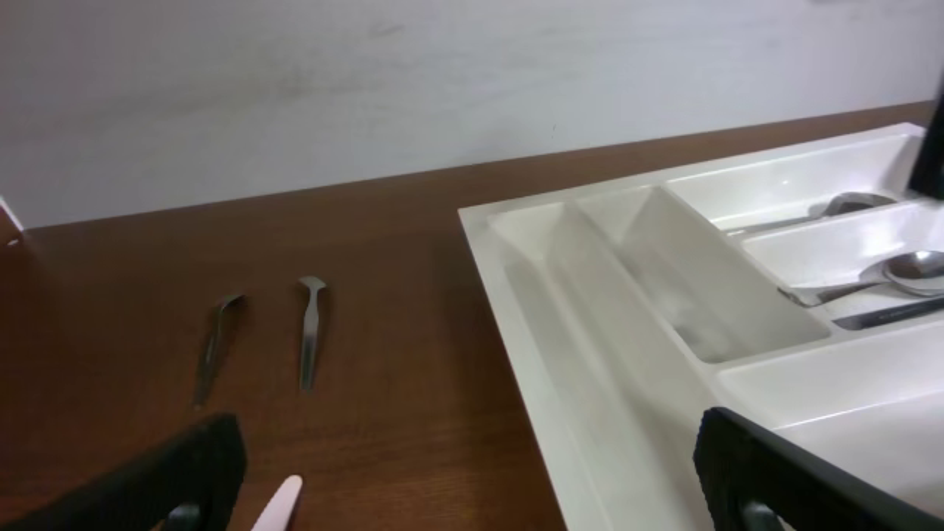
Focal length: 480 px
Sweeping the spoon at [912, 270] closer to the metal utensil at [310, 331]: fingers go on which side of the spoon at [912, 270], right or left, in the camera view?
right

If a printed copy of the photo were rotated by 180 degrees twice, where would the spoon at [912, 270] be, left or right?
right

